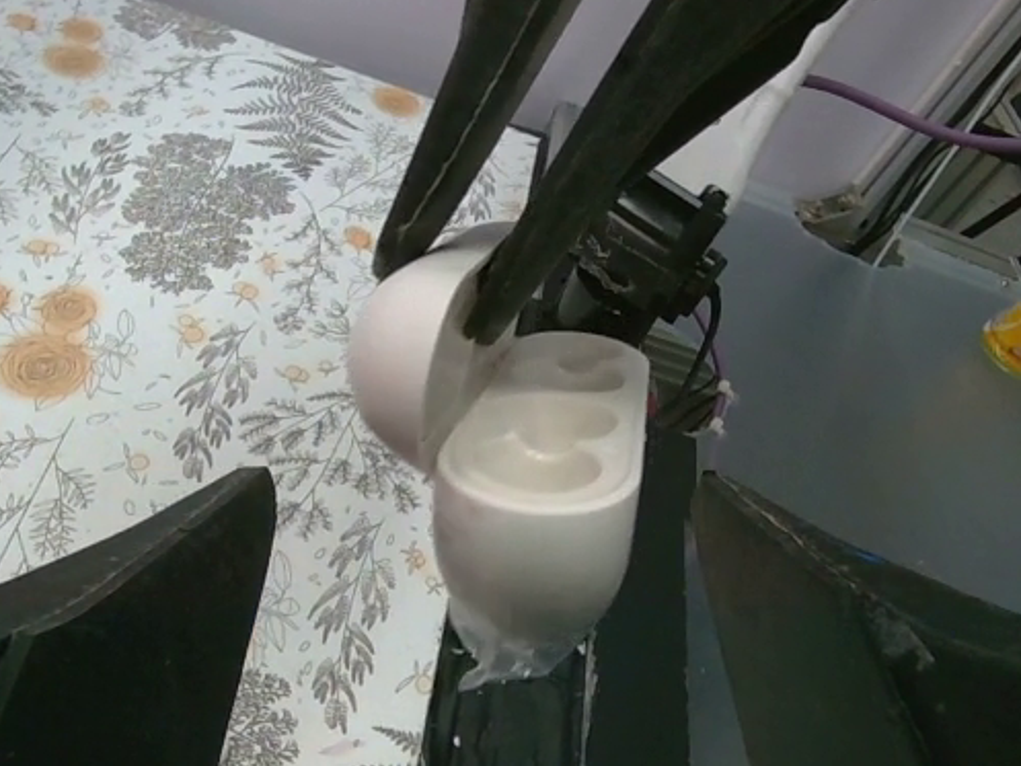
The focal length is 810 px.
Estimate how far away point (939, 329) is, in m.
0.699
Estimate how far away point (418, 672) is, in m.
0.377
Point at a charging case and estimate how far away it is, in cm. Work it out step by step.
Position in the image: (522, 426)
Endpoints: (441, 247), (603, 611)
Size in the image = √((603 - 441)² + (611 - 247)²) = 398 px
Physical size ≈ 4.8 cm
Distance = focal length × physical size / size in the image = 810 × 4.8 / 398 = 9.8 cm
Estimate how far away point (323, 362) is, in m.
0.473
